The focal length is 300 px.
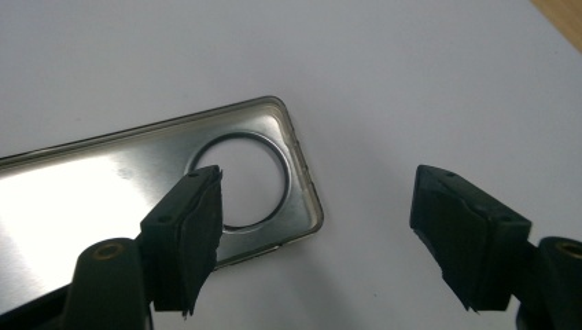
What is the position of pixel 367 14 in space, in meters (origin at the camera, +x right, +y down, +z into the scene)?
(0.055, -0.107, 0.211)

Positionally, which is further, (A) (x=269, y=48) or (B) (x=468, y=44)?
(B) (x=468, y=44)

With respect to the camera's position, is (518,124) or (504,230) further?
(518,124)

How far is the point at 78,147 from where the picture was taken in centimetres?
15.6

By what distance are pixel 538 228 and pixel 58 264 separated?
0.879 ft

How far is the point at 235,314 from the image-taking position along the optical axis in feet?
0.48

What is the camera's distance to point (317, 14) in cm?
20.5

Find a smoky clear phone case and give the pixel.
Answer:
(103,200)

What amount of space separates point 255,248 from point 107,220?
7.5cm

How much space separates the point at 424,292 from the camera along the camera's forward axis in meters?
0.16

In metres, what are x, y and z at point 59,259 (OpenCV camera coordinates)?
(-0.109, 0.045, 0.140)

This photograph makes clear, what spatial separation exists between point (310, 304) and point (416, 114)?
0.13m

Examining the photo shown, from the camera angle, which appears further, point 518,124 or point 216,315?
point 518,124

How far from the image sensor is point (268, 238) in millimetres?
157

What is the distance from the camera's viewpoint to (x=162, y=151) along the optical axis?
162mm

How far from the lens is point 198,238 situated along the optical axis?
0.08 m

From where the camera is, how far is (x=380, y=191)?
175 mm

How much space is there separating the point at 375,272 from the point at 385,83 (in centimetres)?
11.9
